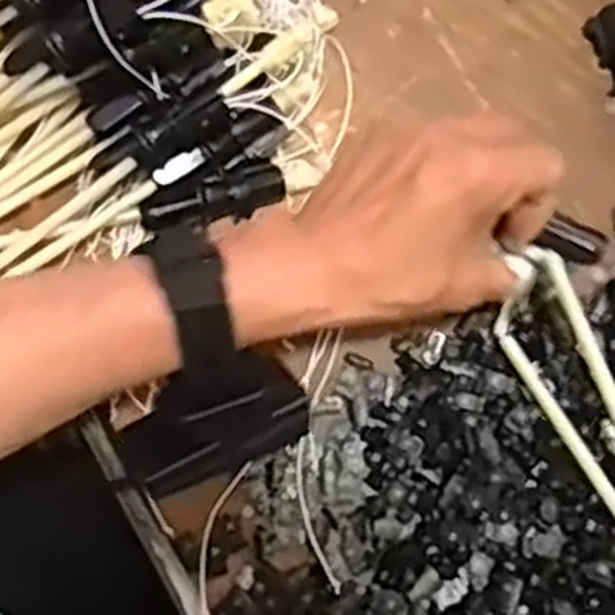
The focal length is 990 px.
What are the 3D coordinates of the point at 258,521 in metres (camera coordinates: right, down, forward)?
(-0.021, 0.089, 0.430)

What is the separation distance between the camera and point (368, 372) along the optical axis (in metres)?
0.447

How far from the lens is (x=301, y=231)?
380mm

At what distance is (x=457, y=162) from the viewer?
37.0 cm

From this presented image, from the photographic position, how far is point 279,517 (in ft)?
1.410

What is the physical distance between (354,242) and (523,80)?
16.5 centimetres

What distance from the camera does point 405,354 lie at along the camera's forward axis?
44.7 centimetres

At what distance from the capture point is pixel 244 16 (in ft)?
1.356

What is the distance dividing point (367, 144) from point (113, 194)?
120mm

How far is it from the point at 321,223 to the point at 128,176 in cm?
10.5

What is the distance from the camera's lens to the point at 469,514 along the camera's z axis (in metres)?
0.424

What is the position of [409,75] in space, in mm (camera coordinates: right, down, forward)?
(50, -115, 478)

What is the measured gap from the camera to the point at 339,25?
1.573 ft

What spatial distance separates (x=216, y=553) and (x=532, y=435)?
0.466ft

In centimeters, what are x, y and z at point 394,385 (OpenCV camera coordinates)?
(3.8, 3.3, 44.4)

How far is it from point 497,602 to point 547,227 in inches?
6.08

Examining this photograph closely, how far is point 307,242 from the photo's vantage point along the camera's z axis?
375 millimetres

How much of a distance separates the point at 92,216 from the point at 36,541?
0.187 metres
